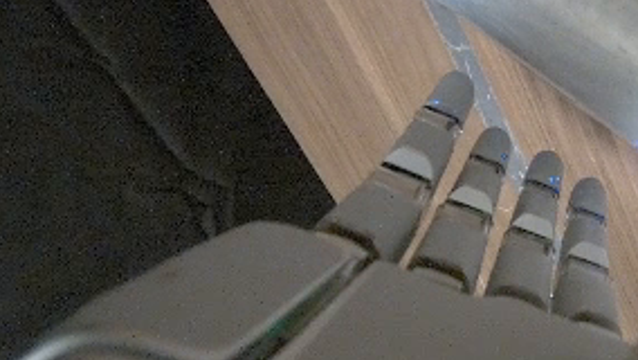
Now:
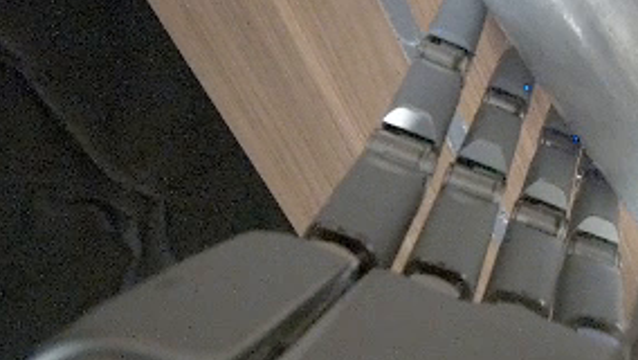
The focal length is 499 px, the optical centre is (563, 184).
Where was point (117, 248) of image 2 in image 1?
[196, 231]
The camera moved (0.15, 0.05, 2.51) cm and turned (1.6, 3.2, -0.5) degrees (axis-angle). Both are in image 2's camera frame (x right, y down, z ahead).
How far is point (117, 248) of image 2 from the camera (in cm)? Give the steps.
Same point in image 1: (196, 231)
Lens distortion: small
Corrected for the turn = (196, 231) rotated by (-1.6, -3.2, 0.5) degrees = (149, 244)
Shift in x = 149 - 117 = 32 px
Pixels from centre = 149 - 563 = -414 px
Depth = (focal length * move right - pixels from centre * move ahead) / shift = (499 * 0.15 - (-414) * 2.51) / 32 = (74.85 - (-1039.14)) / 32 = 1113.99 / 32 = 34.8 cm
